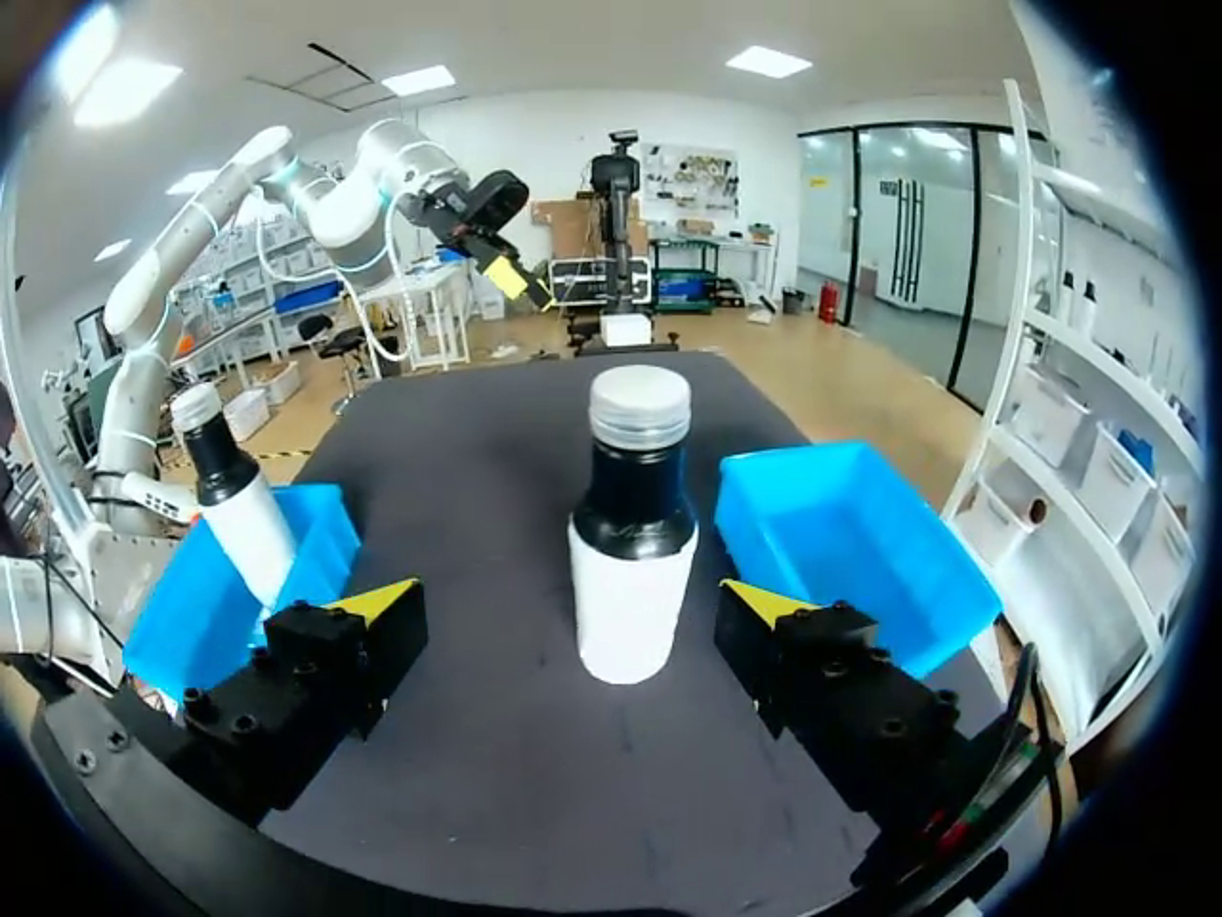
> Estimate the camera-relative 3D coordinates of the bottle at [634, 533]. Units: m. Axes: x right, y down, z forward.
(0.020, 0.037, 0.168)
